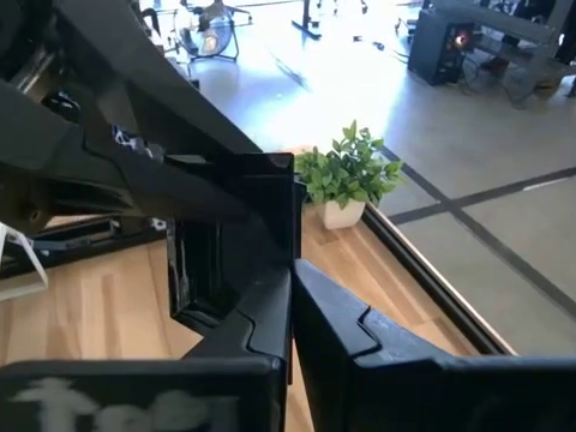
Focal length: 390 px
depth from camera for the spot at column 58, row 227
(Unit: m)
0.590 m, roughly.

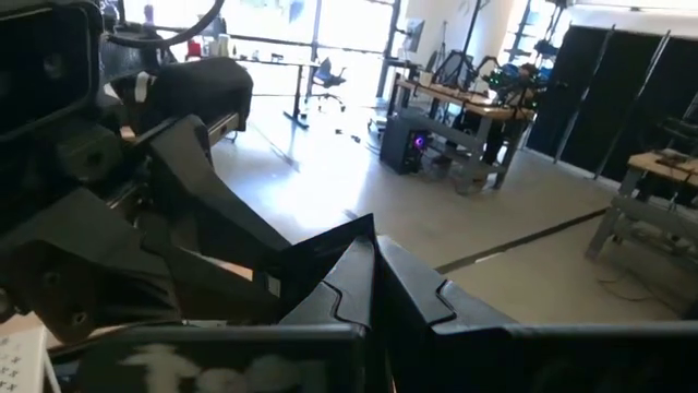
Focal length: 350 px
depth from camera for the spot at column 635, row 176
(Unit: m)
2.446 m, roughly.

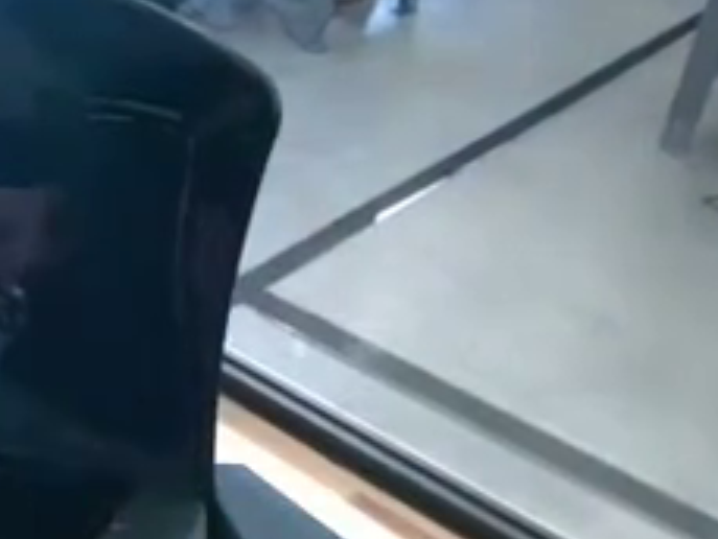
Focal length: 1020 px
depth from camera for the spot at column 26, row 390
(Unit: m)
0.127 m, roughly.

